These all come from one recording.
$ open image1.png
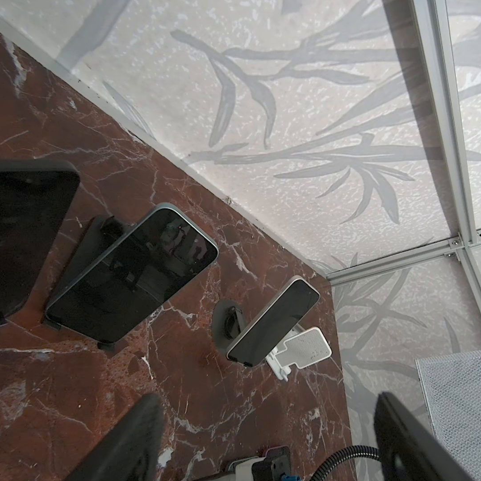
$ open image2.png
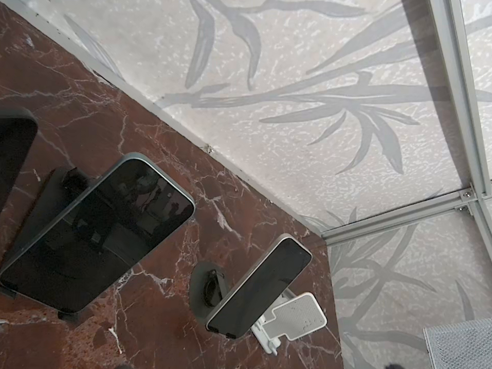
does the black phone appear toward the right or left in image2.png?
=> left
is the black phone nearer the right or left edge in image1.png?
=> left
